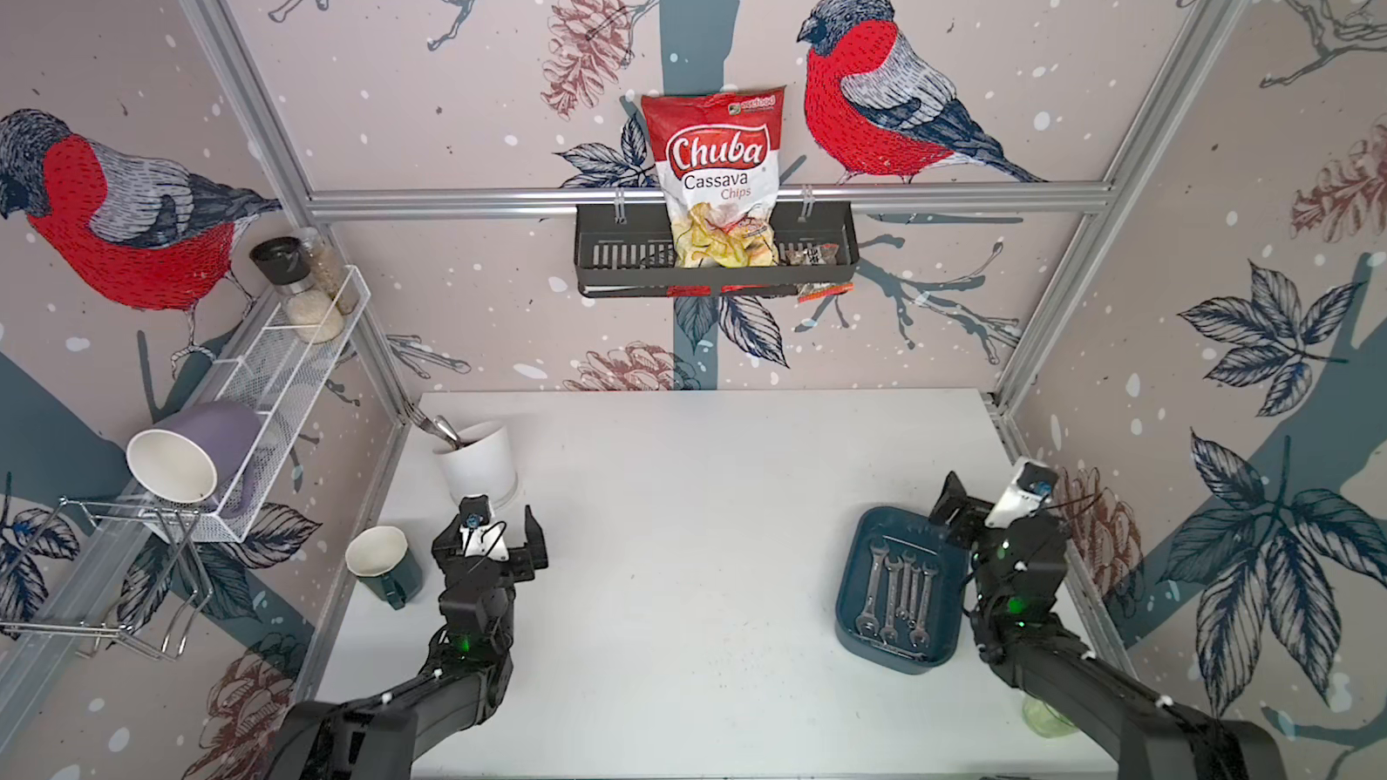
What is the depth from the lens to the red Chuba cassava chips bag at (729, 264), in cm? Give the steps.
Edges: (679, 265), (779, 264)
Physical size ≈ 14.1 cm
Apparent size = sqrt((779 - 679)^2 + (265 - 264)^2) = 100 px
Focal length ≈ 630 px
Distance = focal length * physical size / apparent size = 630 * 14.1 / 100 = 88.8 cm
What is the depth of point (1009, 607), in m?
0.681
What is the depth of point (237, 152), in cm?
83.7
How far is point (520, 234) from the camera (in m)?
1.029
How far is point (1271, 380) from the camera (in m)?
0.720
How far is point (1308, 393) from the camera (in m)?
0.678
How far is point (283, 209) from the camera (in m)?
0.928
